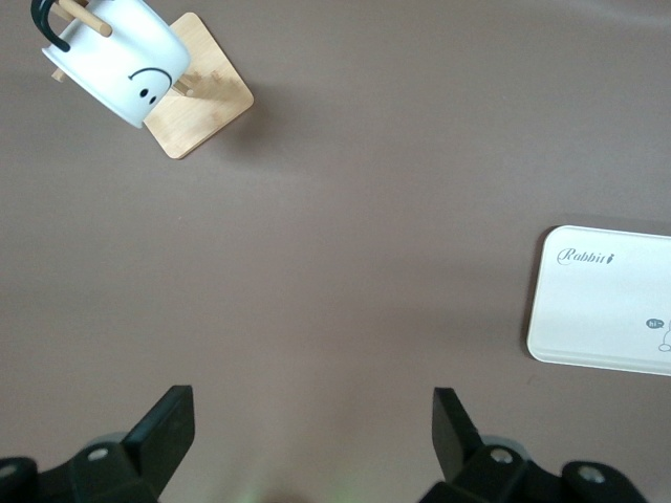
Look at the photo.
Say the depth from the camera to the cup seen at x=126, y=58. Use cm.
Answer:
I'd estimate 34.3 centimetres.
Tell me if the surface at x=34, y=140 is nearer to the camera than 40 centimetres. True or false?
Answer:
False
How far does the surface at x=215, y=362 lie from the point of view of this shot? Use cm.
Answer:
About 67.5 centimetres.
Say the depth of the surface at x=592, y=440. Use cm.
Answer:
67.3 centimetres.
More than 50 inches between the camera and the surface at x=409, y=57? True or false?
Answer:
False
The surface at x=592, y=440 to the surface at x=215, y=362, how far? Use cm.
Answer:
That's roughly 64.4 centimetres.
